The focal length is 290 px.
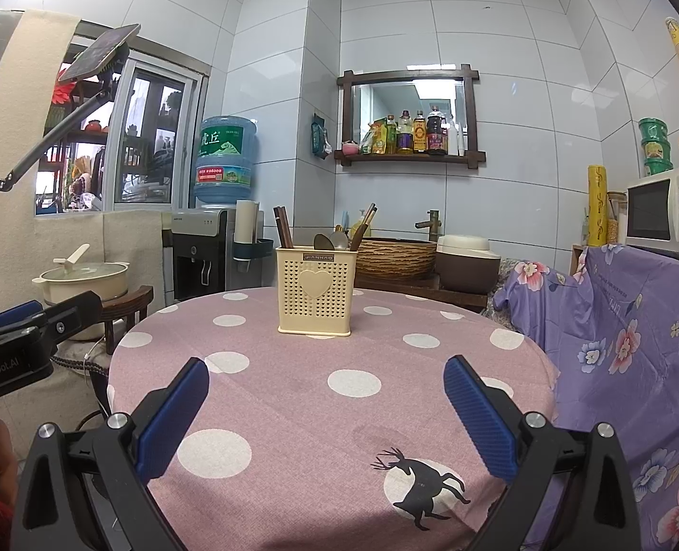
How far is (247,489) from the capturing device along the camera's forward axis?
0.576ft

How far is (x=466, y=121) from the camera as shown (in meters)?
1.19

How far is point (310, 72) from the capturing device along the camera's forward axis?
1.16 meters

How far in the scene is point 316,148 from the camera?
1.25m

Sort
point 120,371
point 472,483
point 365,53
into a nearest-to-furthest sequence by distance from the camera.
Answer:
point 472,483
point 120,371
point 365,53

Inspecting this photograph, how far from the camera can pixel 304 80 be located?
3.697 ft

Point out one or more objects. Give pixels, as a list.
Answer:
- microwave [661, 210]
- purple floral cloth [637, 349]

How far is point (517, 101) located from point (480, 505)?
1609mm

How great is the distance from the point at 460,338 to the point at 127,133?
142.7cm

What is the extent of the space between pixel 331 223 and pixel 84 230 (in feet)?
3.94

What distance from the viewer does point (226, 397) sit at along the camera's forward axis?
11.93 inches

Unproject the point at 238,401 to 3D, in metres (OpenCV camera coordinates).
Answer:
(-0.114, 0.144, 0.299)

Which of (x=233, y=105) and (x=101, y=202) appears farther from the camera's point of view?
(x=233, y=105)

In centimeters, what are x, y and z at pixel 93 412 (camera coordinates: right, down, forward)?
(-70.3, 40.1, 55.0)

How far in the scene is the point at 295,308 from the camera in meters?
0.52

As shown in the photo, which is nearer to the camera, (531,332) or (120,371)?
(120,371)

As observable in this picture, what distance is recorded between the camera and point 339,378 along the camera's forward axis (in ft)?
1.22

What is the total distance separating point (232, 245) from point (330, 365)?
834mm
